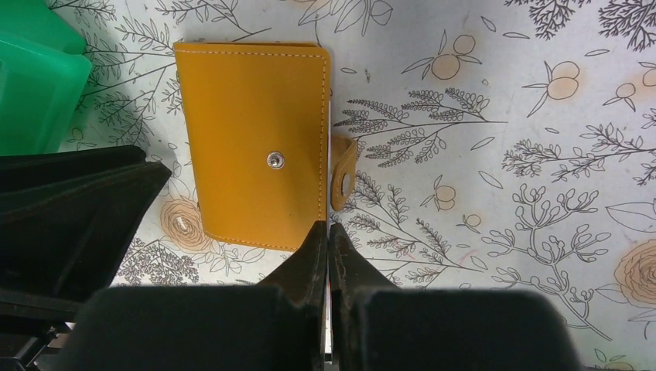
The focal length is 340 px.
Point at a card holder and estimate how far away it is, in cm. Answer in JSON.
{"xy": [254, 85], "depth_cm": 15.3}
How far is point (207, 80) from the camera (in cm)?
15.9
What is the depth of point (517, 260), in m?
0.172
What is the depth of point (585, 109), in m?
0.138
